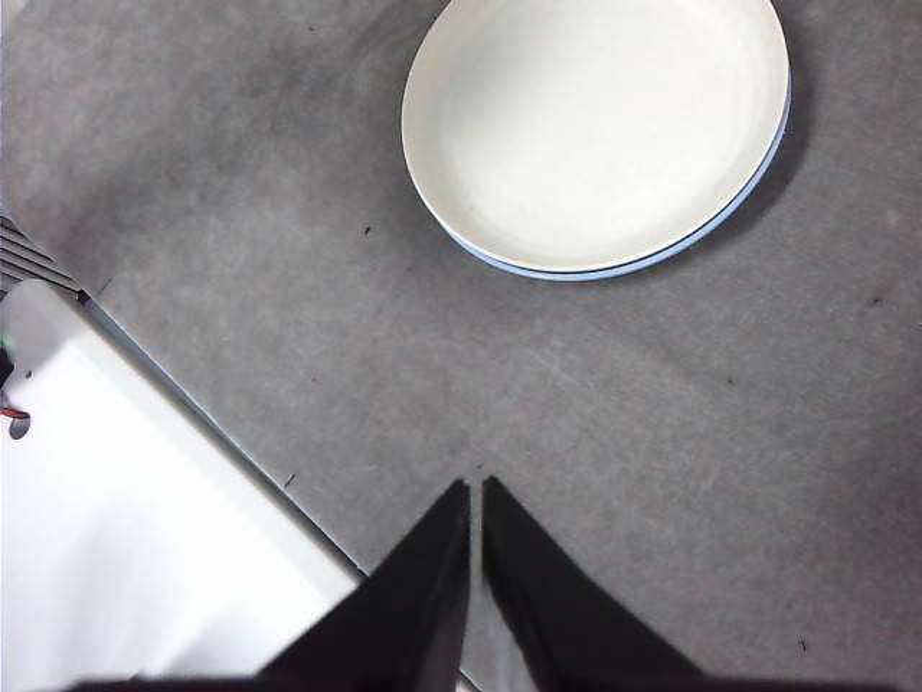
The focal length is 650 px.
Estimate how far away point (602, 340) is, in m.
0.336
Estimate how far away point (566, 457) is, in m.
0.324
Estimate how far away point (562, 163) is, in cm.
36.7
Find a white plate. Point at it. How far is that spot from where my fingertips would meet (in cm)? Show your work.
Where the fingertips would meet: at (477, 500), depth ≈ 12.3 cm
White plate: at (581, 133), depth ≈ 36.9 cm
Ahead = object depth - fingertip depth = 36.9 - 12.3 = 24.6 cm
Right of the fingertips ≈ 6.1 cm
Down from the fingertips ≈ -14.9 cm
Distance = √(ahead² + right² + down²) = √(24.6² + 6.1² + (-14.9)²) = 29.4 cm
